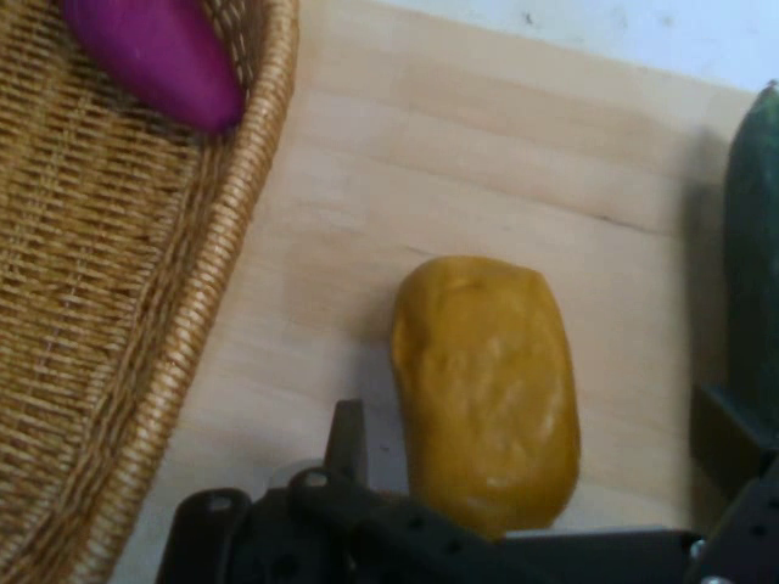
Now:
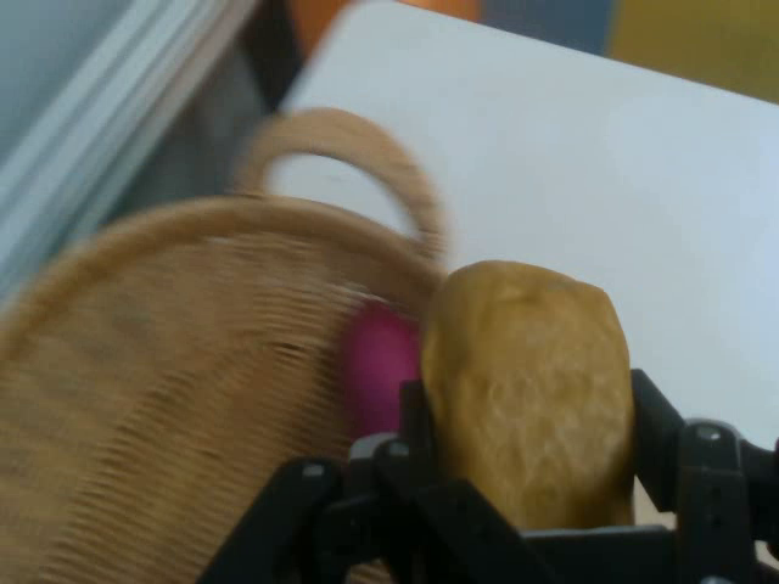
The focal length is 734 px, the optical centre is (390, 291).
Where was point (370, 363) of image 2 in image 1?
out of view
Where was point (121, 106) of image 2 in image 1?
out of view
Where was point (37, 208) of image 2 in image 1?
out of view
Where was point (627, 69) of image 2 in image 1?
out of view
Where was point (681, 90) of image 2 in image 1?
out of view
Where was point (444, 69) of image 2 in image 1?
out of view
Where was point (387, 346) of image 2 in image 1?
out of view
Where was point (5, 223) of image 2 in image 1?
out of view
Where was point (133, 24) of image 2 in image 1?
out of view
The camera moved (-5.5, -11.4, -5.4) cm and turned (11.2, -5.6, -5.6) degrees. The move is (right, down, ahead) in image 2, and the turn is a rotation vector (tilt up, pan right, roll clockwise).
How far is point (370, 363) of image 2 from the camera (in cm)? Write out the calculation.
In image 1: out of view, so can't triangulate
Depth ≈ 34.6 cm
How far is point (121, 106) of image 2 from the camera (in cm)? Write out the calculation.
In image 1: out of view, so can't triangulate
Depth ≈ 63.1 cm
